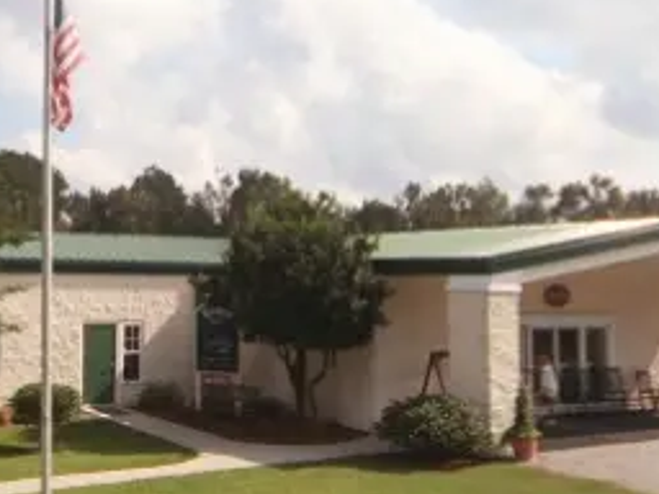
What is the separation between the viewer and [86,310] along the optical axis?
76.9 feet

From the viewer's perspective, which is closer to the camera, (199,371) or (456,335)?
(456,335)

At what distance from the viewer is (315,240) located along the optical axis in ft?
67.6

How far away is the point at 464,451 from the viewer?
18.3m

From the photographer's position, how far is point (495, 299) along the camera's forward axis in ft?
62.2

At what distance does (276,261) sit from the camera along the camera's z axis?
20707 mm

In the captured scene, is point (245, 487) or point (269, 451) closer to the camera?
point (245, 487)

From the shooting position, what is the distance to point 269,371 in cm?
2486

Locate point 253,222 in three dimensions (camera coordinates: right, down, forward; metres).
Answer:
(-1.75, -0.55, 21.47)

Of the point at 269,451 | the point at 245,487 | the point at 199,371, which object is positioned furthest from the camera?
the point at 199,371

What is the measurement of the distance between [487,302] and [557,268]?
6.82 ft

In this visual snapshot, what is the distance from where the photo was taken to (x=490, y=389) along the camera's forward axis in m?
18.7

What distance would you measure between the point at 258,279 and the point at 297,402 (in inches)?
147

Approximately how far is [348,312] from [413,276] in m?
1.83

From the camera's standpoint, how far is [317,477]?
16.3 meters

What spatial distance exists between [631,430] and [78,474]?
12.7 m

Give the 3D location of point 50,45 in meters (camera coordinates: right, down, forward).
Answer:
(-3.32, -2.43, 10.87)

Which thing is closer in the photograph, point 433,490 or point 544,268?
point 433,490

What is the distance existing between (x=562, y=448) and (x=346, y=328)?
15.6 feet

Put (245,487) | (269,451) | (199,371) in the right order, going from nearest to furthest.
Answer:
(245,487) → (269,451) → (199,371)

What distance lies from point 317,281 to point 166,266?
600 cm

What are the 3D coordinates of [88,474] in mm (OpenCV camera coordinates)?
(-4148, 3967, 15868)

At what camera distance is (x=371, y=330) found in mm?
20938
